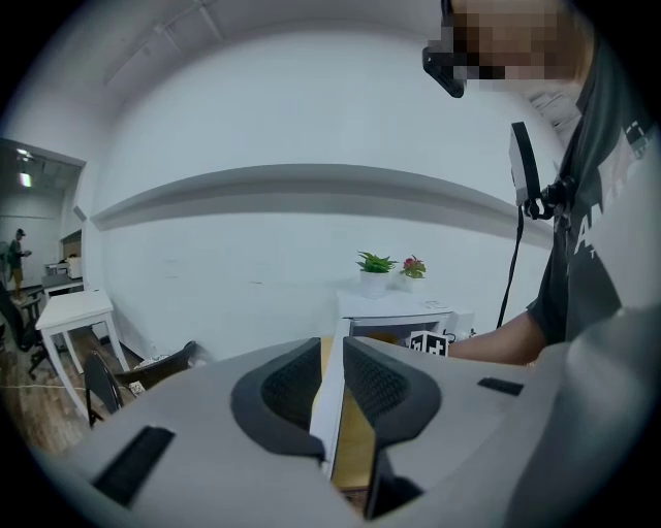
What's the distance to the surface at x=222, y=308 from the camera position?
About 74 centimetres.
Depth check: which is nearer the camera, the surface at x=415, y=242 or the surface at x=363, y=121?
The surface at x=363, y=121.
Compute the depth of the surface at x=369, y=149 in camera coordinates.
About 51 centimetres.
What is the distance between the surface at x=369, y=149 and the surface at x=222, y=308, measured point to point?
About 104 centimetres.
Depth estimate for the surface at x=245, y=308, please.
About 74 centimetres.
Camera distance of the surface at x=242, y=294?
About 73 centimetres.
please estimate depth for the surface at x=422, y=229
About 70 centimetres.
